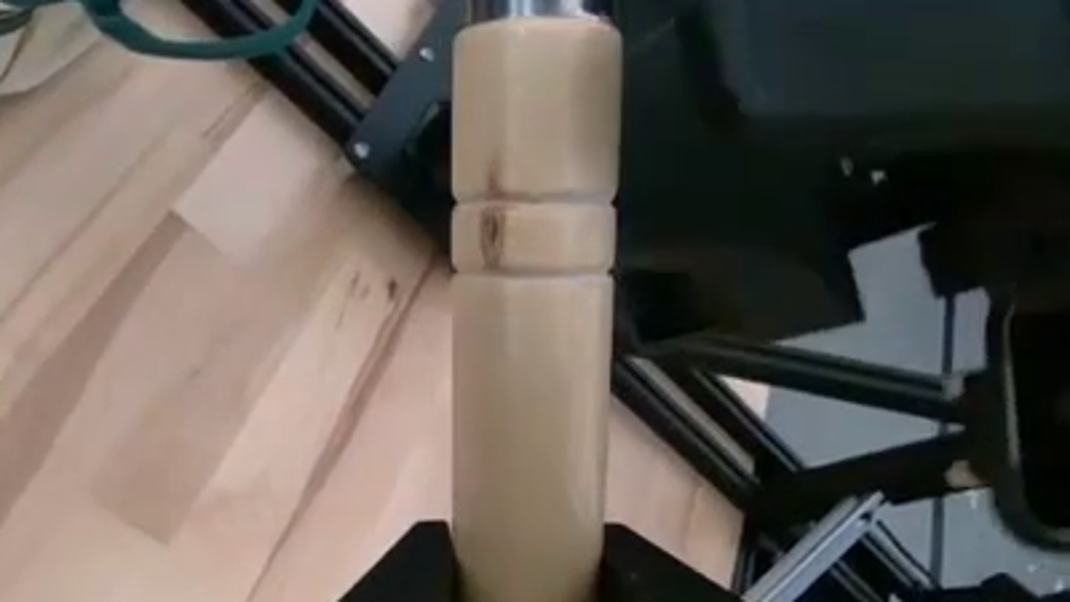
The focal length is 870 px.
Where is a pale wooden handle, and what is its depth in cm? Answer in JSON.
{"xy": [536, 100], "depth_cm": 8.4}
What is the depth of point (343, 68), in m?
0.540
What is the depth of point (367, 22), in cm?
57.3
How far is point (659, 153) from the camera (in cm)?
11.7
